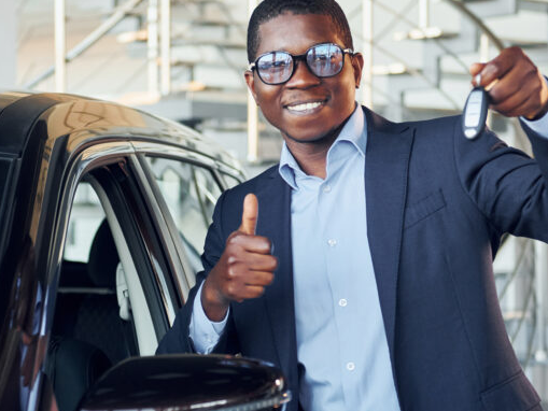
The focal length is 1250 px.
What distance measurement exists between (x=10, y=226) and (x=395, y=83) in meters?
6.15

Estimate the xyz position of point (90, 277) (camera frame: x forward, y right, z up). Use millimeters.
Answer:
(2474, -366, -143)

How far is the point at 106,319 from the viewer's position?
7.89 ft

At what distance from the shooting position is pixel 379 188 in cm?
182

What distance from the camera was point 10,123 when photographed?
1.63 meters

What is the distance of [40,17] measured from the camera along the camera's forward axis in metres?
11.2

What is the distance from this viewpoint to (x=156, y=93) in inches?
278

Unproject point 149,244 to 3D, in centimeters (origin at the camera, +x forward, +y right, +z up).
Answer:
(207, -21, -7)

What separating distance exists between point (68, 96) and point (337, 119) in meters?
0.42

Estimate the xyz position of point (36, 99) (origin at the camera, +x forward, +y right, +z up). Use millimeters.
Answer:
(1794, -344, 154)

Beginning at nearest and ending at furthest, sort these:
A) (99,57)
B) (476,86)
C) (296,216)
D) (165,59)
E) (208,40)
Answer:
(476,86)
(296,216)
(165,59)
(208,40)
(99,57)

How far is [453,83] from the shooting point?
7944 millimetres

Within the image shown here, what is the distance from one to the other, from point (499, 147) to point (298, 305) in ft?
1.20

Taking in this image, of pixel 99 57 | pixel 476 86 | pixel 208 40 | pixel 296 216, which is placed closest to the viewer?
pixel 476 86

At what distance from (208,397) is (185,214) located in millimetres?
1663

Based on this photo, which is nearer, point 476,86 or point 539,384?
point 476,86

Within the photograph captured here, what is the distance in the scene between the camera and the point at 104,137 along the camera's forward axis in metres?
1.85

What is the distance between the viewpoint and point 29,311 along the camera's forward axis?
1.39 meters

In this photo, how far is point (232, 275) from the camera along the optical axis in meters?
1.65

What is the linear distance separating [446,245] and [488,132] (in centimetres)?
17

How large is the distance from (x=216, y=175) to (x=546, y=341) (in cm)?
412

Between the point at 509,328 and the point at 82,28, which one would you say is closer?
the point at 509,328

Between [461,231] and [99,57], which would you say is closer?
[461,231]
